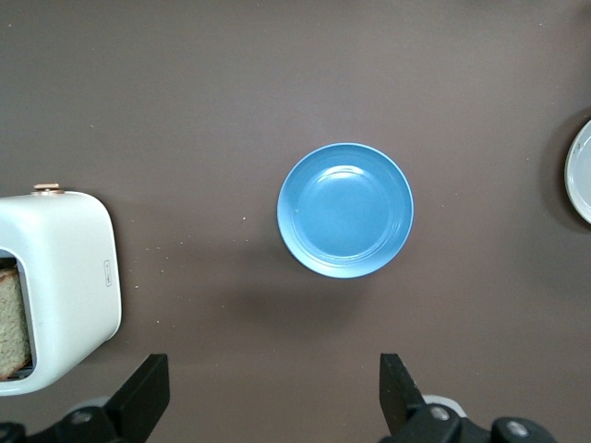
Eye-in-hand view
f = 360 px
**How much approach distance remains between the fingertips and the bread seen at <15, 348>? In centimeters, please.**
21.3 centimeters.

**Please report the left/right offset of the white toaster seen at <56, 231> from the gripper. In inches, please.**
Left: 10.5 inches.

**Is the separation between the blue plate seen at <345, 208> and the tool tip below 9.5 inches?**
No.

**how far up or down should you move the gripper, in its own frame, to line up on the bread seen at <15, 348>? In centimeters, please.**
Down: 9.0 centimeters.

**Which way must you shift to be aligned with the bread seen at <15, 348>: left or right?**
Left.

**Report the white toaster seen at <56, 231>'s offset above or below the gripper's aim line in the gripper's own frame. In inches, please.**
Up: 1.3 inches.

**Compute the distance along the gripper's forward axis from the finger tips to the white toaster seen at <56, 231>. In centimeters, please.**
24.6 centimeters.

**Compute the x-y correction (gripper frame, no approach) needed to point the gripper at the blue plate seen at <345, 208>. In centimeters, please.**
Right: 8.1 centimeters, then up: 5.5 centimeters.

